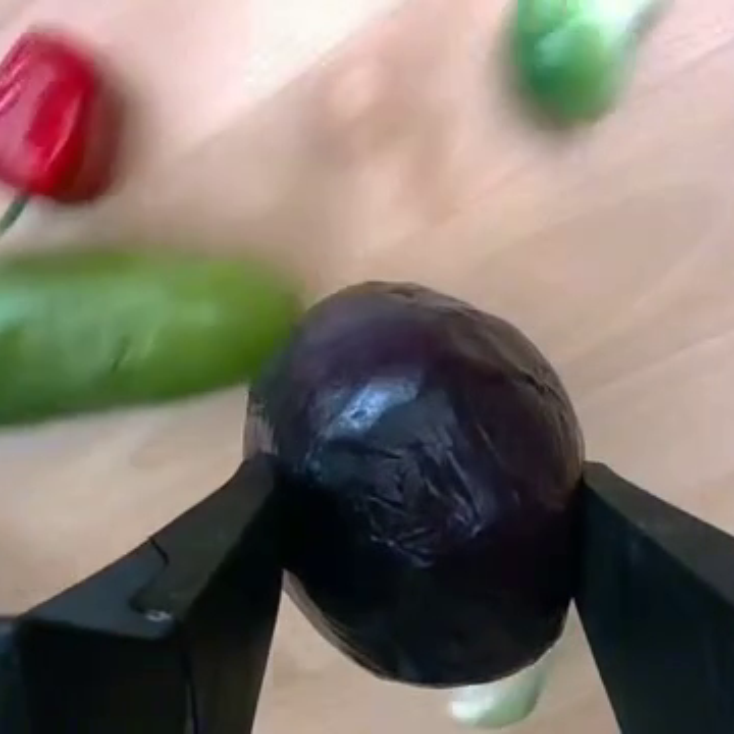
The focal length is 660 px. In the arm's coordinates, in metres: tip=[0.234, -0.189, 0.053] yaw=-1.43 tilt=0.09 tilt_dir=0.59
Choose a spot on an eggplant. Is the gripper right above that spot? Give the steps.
Eggplant: pixel (416, 482)
Where the gripper would land: (405, 488)
Error right in the picture ~ 0.001 m
Error up in the picture ~ 0.011 m
Picture right, in the arm's axes = (cos(yaw), sin(yaw)) = (cos(-1.43), sin(-1.43)) = (0.140, -0.990)
Picture up, in the arm's axes = (-sin(yaw), cos(yaw)) = (0.990, 0.140)
Move = error right * picture right + error up * picture up = 0.001 * (0.140, -0.990) + 0.011 * (0.990, 0.140) = (0.011, 0.001) m
Target = tip + move = (0.234, -0.189) + (0.011, 0.001) = (0.245, -0.188) m
Length of the move = sqrt(0.011**2 + 0.001**2) = 0.011 m
Lined up (within 0.02 m)? 0.011 < 0.02, so yes
